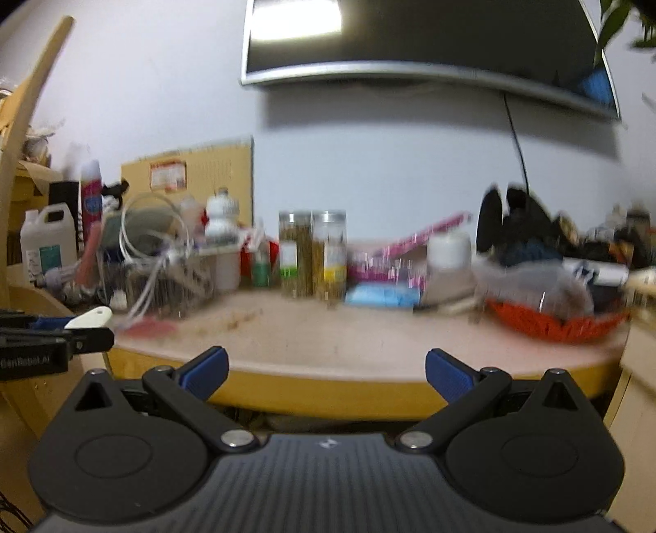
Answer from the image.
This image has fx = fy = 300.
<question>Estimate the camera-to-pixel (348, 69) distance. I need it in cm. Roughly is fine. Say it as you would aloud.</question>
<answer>Fifty-one centimetres.</answer>
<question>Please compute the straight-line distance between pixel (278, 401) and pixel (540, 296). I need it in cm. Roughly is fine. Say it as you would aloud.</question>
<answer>Thirty centimetres.</answer>
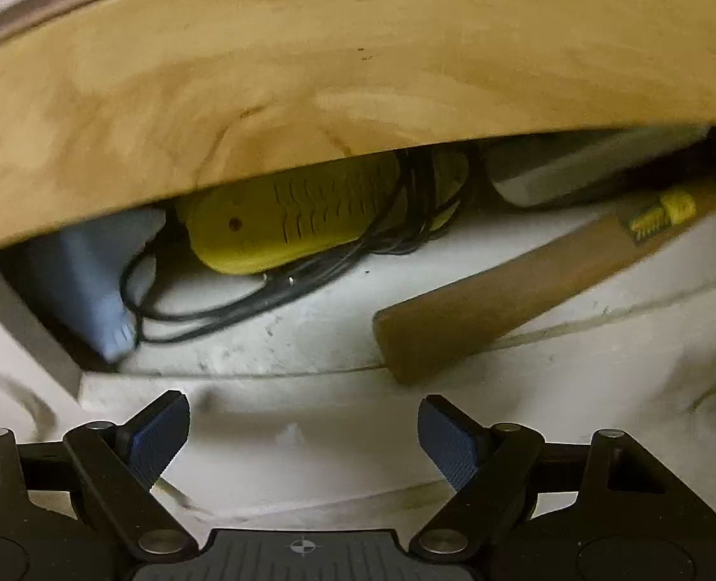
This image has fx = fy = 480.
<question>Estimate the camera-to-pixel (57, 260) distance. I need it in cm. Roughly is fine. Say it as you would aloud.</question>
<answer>Eighteen centimetres.</answer>
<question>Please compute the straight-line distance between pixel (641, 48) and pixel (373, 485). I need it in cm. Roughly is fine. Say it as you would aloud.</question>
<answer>Twenty-six centimetres.</answer>
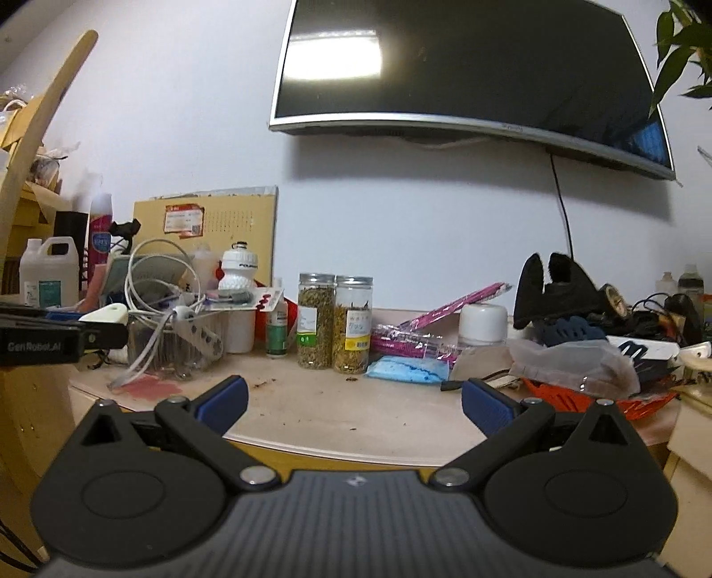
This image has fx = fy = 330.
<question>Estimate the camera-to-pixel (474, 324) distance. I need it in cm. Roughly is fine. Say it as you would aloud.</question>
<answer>Fifty-two centimetres.</answer>
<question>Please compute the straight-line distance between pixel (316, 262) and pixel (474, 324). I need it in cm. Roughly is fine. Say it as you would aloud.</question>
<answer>Thirty-four centimetres.</answer>
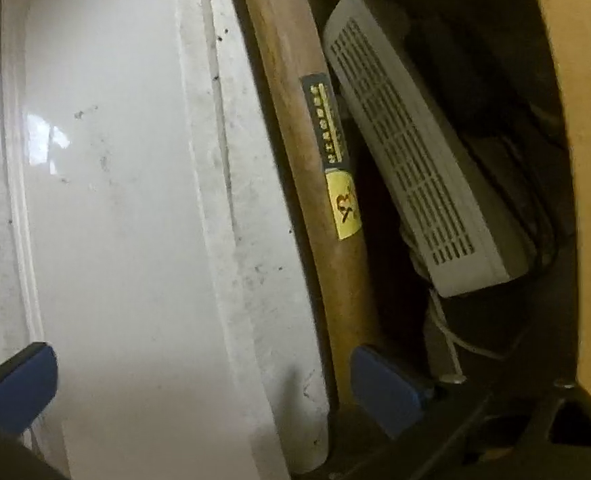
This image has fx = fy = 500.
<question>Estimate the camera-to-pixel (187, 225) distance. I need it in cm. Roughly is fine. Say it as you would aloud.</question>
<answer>Seventeen centimetres.</answer>
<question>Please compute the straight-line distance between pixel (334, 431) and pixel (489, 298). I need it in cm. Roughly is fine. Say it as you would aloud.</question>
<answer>Ten centimetres.</answer>
